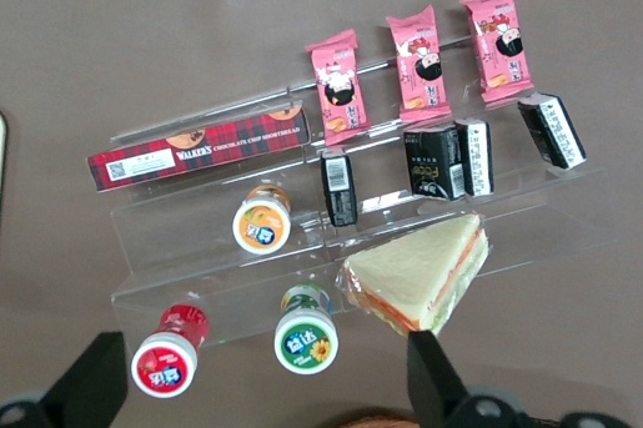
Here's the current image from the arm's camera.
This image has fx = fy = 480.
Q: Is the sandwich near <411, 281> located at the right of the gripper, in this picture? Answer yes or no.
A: yes
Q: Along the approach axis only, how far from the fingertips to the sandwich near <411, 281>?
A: 244mm along the approach axis.
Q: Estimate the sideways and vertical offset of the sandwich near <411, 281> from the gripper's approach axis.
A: Go 101mm to the right and 72mm down.
